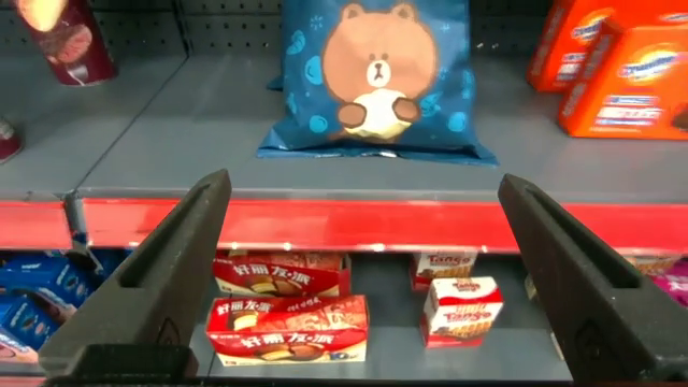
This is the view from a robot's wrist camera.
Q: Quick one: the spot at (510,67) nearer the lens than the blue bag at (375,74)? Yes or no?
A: No.
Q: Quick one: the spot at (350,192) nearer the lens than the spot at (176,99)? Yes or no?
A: Yes.
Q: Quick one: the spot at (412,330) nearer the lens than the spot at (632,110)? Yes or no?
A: No.
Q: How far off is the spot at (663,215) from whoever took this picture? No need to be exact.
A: The spot at (663,215) sits about 0.28 meters away.
